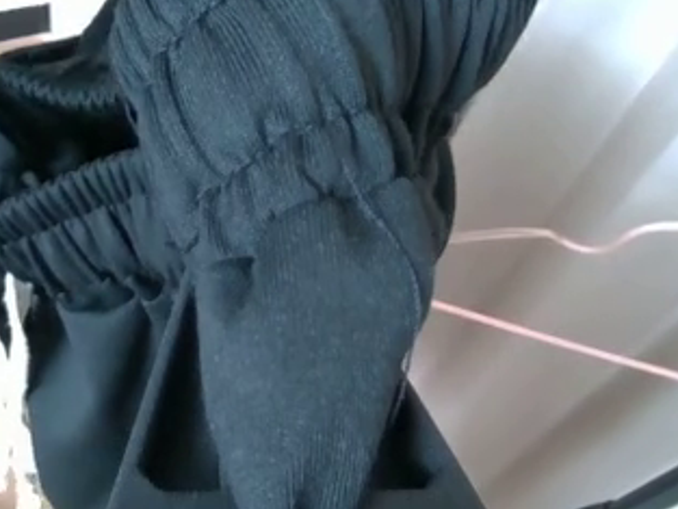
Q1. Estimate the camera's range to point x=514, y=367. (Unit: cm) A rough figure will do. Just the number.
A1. 98

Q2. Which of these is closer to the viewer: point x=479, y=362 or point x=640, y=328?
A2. point x=640, y=328

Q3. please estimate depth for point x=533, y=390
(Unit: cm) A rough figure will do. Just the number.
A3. 98

